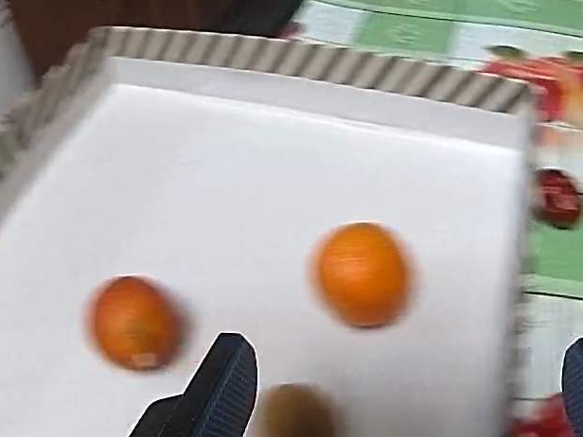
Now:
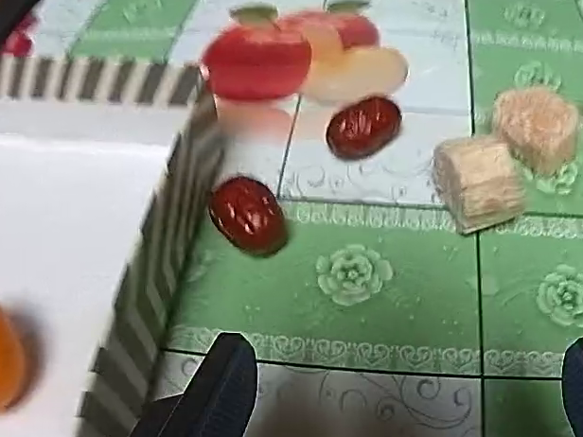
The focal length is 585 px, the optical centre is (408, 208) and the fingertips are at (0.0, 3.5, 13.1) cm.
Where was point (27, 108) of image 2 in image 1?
[350, 93]
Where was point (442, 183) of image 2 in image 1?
out of view
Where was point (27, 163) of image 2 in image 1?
[347, 139]
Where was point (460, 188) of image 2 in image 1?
out of view
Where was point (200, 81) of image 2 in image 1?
[532, 96]
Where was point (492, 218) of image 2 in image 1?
out of view
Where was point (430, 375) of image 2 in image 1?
out of view
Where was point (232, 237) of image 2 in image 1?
[548, 212]
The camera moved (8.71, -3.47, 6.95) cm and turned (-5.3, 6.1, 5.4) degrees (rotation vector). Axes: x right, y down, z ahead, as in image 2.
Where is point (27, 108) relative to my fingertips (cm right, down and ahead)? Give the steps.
Match in image 1: (350, 93)
Lens distortion: too large to triangulate
Depth by eye: about 19.0 cm
Right of the camera: about -14.8 cm
Down from the camera: about -3.9 cm
From the fingertips = (right, down, depth) - fingertips = (-14.8, -3.9, 19.0) - (0.0, 3.5, 13.1) = (-14.8, -7.4, 5.9) cm
Would closing now pinch that exact spot? no
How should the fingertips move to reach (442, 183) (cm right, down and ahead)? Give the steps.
Match in image 1: out of view, so can't triangulate
Depth by eye: about 19.3 cm
Right of the camera = (x - centre x) * depth / focal length = (442 - 408) * 19.3 / 585 = 1.1 cm
Down from the camera = (y - centre y) * depth / focal length = (183 - 208) * 19.3 / 585 = -0.8 cm
From the fingertips = (right, down, depth) - fingertips = (1.1, -0.8, 19.3) - (0.0, 3.5, 13.1) = (1.1, -4.3, 6.2) cm
Would closing now pinch that exact spot? no
